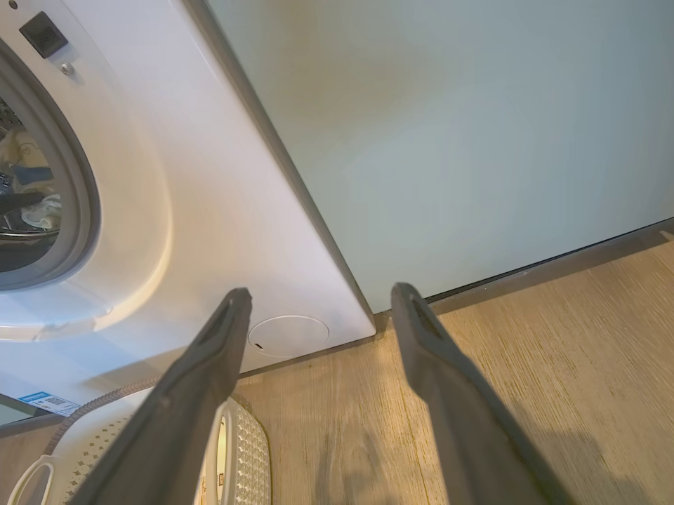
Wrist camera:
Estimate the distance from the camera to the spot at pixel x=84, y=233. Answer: Estimated at 0.320 m.
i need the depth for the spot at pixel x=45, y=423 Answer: Roughly 0.626 m from the viewpoint.
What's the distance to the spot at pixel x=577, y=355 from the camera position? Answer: Depth: 0.406 m.
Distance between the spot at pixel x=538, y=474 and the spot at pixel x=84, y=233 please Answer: About 0.387 m.
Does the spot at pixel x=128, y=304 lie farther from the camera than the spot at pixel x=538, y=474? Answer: Yes
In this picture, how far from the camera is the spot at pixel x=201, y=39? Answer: 0.208 m, roughly.
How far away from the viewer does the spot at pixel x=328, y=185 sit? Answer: I'd estimate 0.294 m.
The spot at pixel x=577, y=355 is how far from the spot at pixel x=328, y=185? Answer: Approximately 0.357 m.
